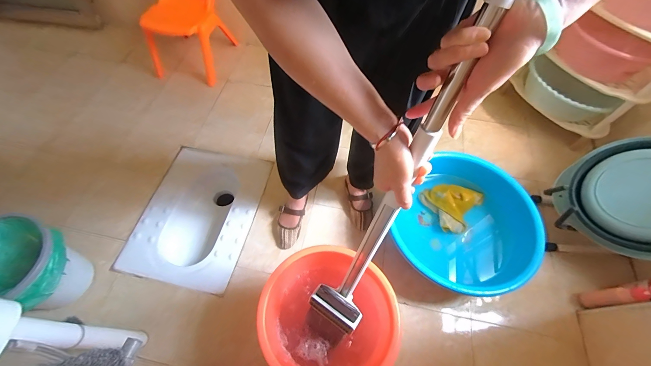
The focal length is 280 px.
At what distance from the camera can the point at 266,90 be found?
1.405 meters

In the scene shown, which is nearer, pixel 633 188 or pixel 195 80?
pixel 633 188

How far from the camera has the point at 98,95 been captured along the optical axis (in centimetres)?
135.0

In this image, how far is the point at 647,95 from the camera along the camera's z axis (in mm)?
970

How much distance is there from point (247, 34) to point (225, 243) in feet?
3.915

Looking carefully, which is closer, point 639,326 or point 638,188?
point 639,326

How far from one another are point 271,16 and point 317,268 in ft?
2.189

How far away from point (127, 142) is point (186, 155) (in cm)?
27.4

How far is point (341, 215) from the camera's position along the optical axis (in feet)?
3.553

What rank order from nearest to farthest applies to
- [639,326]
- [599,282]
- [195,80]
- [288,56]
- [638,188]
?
[288,56], [639,326], [638,188], [599,282], [195,80]

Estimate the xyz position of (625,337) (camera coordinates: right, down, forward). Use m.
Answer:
(0.821, 0.425, 0.769)

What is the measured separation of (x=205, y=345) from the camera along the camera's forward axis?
2.751 ft

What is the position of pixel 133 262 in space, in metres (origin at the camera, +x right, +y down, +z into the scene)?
(-0.675, 0.280, 0.985)

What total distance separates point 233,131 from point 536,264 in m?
1.261

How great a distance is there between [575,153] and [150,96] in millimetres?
2079

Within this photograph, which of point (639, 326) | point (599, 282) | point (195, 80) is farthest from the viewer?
point (195, 80)

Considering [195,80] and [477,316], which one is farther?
[195,80]

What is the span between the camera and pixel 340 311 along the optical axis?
2.069 ft

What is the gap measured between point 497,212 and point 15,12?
8.493 feet

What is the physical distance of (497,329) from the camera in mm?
910

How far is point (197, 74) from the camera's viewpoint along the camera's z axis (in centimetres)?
151.2

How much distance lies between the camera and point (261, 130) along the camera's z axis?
130.3 cm

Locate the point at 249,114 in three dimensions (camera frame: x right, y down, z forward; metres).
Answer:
(-0.364, -0.329, 1.348)
